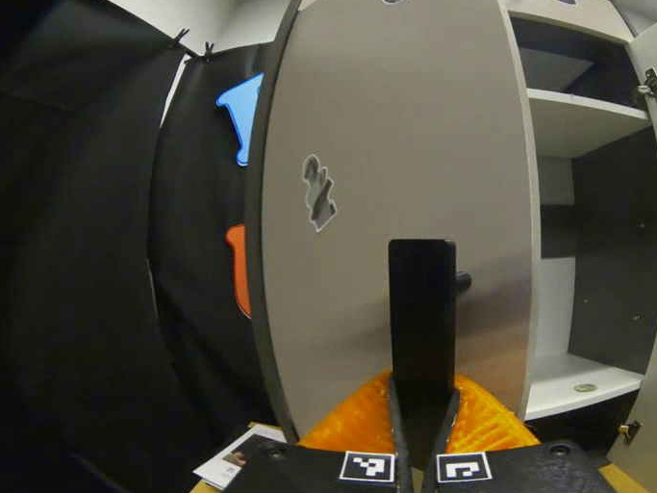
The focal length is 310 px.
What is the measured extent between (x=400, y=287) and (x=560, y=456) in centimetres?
9.1

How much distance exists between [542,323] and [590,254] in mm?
183

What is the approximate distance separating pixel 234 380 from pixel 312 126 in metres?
0.72

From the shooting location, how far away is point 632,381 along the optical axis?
0.21 metres

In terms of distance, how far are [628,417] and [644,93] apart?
53.0 cm

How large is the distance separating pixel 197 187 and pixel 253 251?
0.57 metres

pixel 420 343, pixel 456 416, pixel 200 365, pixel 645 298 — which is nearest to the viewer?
pixel 456 416

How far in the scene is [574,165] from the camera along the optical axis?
0.42m

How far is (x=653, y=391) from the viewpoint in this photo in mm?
179

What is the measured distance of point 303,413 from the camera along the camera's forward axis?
0.27 m

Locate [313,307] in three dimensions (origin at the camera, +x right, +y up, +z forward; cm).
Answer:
(-1.4, -5.6, 25.1)

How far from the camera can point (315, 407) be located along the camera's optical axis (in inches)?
10.29

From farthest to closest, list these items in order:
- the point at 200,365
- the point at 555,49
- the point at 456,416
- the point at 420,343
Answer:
the point at 200,365, the point at 555,49, the point at 420,343, the point at 456,416

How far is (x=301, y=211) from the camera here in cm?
25.2

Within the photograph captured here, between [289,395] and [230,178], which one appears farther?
[230,178]

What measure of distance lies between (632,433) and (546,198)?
0.50 metres

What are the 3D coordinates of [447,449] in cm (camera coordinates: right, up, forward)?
(3.1, -7.3, 7.2)

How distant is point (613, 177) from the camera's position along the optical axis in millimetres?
311

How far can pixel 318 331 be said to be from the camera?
0.25 meters

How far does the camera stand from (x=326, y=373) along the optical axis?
0.25m

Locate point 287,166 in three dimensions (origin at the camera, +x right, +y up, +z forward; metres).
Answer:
(-0.039, 0.077, 0.259)

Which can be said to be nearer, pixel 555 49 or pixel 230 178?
pixel 555 49

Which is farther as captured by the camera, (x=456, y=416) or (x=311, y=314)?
(x=311, y=314)
